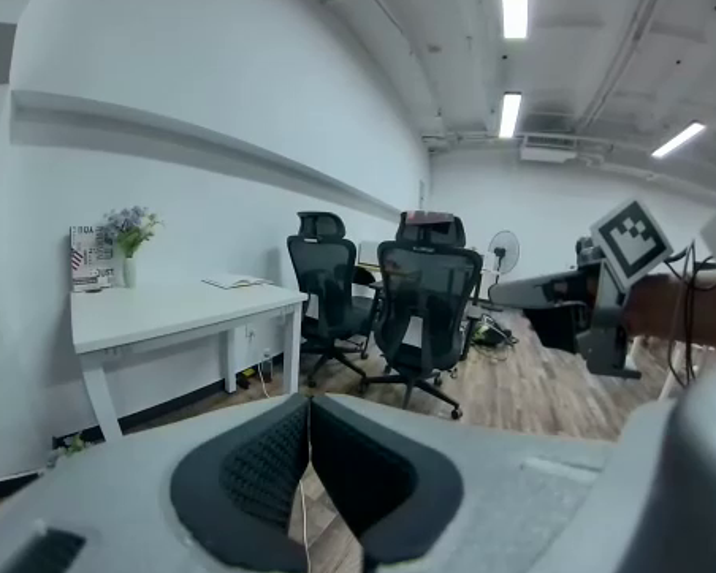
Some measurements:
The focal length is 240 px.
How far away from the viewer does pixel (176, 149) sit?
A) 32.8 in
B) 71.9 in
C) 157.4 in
A)

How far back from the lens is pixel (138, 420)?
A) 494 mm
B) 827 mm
B)

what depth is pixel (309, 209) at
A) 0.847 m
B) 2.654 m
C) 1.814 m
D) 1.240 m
C)

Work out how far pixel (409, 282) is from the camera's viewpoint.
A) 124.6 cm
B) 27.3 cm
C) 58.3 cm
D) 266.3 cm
A)

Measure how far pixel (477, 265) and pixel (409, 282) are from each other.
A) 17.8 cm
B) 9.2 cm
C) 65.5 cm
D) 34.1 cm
D)

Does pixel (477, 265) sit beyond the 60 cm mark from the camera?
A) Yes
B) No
A)

